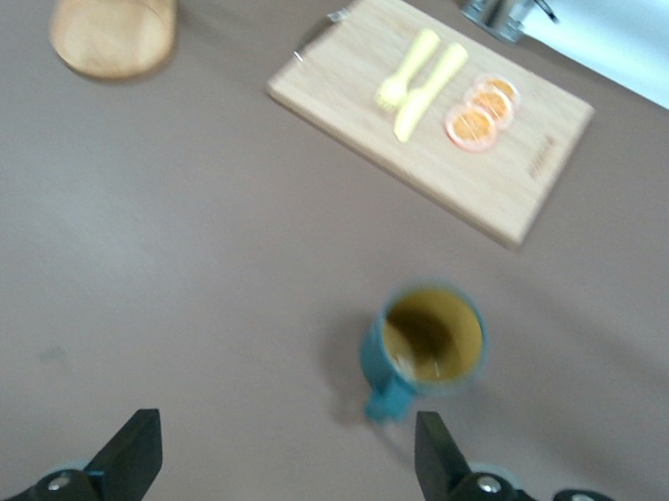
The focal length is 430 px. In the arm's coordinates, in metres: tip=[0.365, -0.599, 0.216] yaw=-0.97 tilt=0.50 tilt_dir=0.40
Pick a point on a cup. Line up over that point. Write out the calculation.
Cup: pixel (424, 340)
Spot straight below the gripper: (277, 447)
Error right in the picture ≈ 0.134 m
Error up in the picture ≈ 0.090 m
Picture right, in the arm's axes = (cos(yaw), sin(yaw)) = (cos(-0.97), sin(-0.97)) = (0.565, -0.825)
Picture up, in the arm's axes = (-sin(yaw), cos(yaw)) = (0.825, 0.565)
Move = error right × picture right + error up × picture up = 0.134 × (0.565, -0.825) + 0.090 × (0.825, 0.565) = (0.150, -0.060) m
Target = tip + move = (0.365, -0.599) + (0.150, -0.060) = (0.515, -0.659) m
Length of the move = √(0.150² + (-0.060)²) = 0.162 m
Lined up already (within 0.02 m)? 0.162 ≥ 0.02, so no
